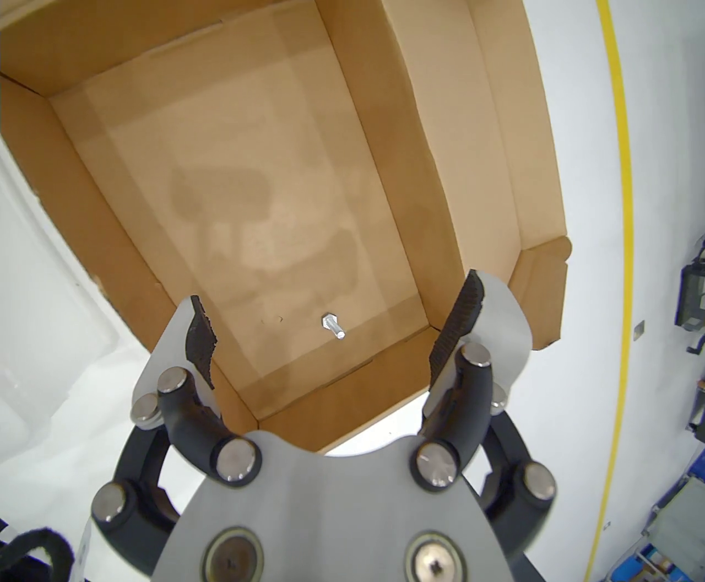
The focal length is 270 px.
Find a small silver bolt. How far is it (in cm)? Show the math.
Position in the image: (329, 320)
Edges: (323, 315), (345, 336)
Apparent size = √((345 - 323)² + (336 - 315)²) = 30 px
True size ≈ 3.0 cm
Distance = focal length · true size / apparent size = 270 · 3.0 / 30 = 27.0 cm
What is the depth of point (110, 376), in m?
0.216
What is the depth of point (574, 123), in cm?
112.4
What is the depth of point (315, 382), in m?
0.266
